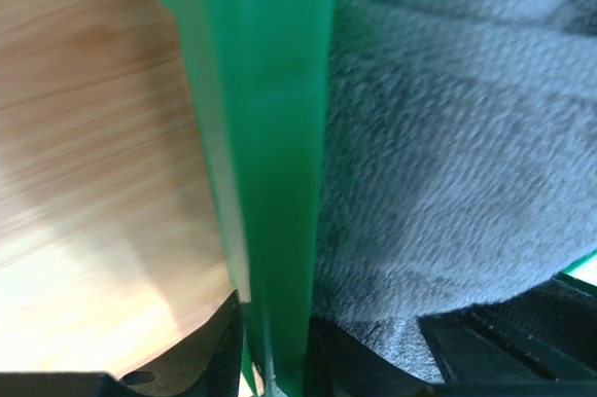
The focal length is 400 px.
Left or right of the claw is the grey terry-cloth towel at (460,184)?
Right.

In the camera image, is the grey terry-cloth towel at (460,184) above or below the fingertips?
Above.

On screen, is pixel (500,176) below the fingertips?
No.

